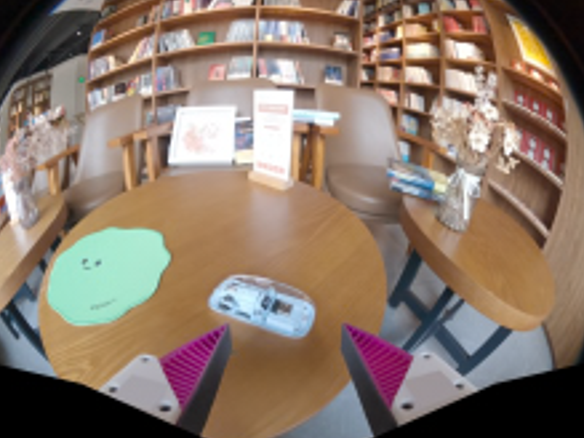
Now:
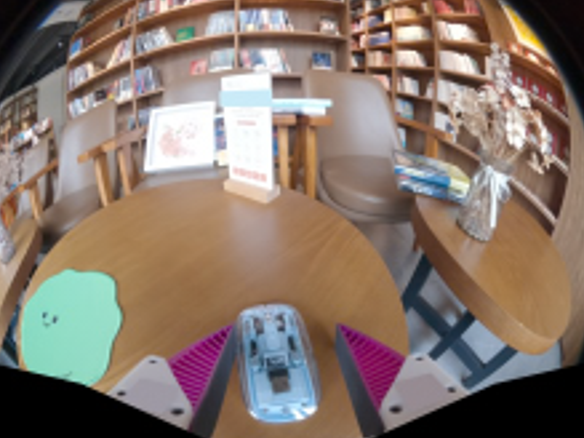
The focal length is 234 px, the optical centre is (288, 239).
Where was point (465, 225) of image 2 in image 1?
[442, 218]
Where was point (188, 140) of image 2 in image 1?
[209, 139]
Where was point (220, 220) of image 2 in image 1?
[247, 199]
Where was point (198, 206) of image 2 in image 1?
[228, 189]
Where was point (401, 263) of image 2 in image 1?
[396, 264]
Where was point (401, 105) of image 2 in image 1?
[406, 120]
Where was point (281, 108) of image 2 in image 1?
[297, 117]
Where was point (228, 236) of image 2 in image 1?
[254, 209]
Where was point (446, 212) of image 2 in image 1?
[430, 210]
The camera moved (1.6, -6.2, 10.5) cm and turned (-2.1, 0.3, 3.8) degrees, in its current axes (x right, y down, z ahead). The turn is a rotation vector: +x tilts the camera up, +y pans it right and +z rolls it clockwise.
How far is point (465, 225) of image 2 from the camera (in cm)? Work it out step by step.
Match in image 1: (442, 218)
Lens distortion: too large to triangulate
Depth ≈ 34.1 cm
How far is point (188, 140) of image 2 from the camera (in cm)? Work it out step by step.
Match in image 1: (209, 139)
Lens distortion: too large to triangulate
Depth ≈ 81.7 cm
